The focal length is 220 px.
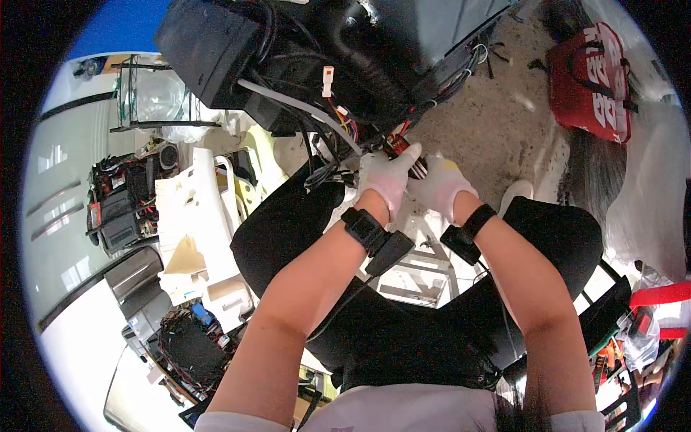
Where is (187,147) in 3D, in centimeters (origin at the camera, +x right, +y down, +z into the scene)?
(-96.9, -44.4, 89.5)

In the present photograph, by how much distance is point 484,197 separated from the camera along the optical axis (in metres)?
0.654

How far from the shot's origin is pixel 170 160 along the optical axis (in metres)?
0.915

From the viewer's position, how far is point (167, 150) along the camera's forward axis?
0.868 meters

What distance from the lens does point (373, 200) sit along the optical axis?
28.4 cm

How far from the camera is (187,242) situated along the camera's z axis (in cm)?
73.8

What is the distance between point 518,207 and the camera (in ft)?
1.785

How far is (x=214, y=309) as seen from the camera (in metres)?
0.502

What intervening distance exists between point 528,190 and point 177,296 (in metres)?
1.435

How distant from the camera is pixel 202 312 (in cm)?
107.1

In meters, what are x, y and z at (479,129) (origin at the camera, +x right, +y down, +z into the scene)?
(0.371, -0.311, 0.582)

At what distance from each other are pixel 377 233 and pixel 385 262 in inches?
1.61

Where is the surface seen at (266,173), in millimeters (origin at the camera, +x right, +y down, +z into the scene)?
(-391, -224, 841)

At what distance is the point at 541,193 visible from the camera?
569mm
